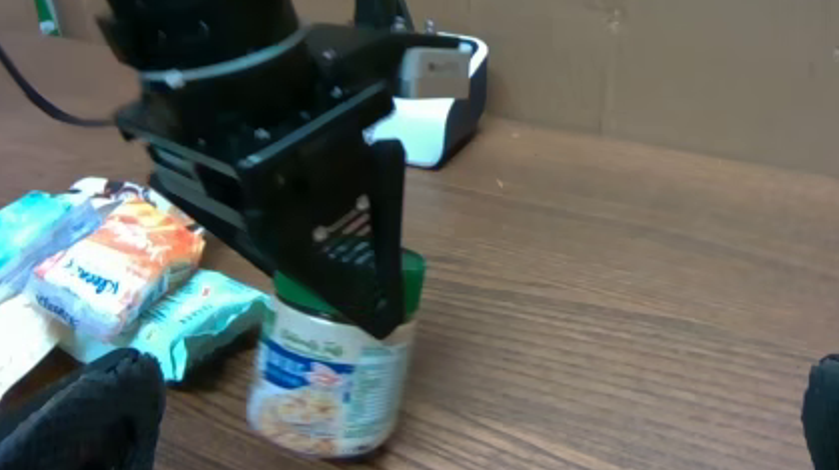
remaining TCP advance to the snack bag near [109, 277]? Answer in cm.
19.4 cm

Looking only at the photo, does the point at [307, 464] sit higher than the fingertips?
no

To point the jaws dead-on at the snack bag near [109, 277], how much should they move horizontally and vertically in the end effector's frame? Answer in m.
0.196 m to the left and 0.122 m down

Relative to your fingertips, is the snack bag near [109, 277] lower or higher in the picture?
higher

